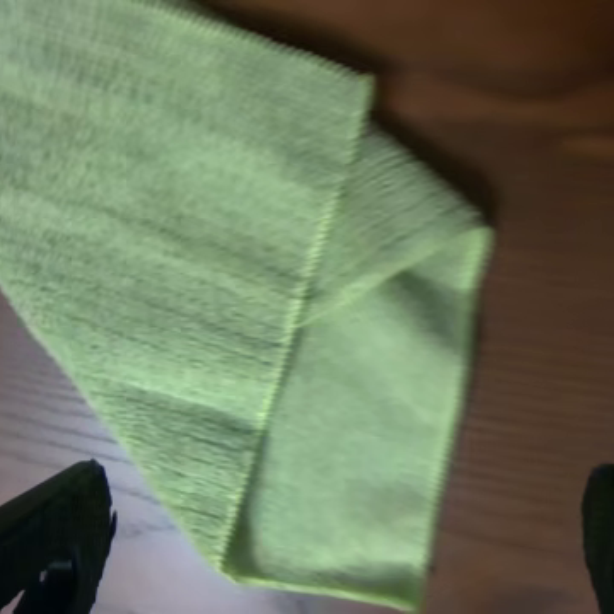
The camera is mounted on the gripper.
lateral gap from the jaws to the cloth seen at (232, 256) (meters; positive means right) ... -0.04
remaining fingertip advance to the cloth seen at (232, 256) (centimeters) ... 14
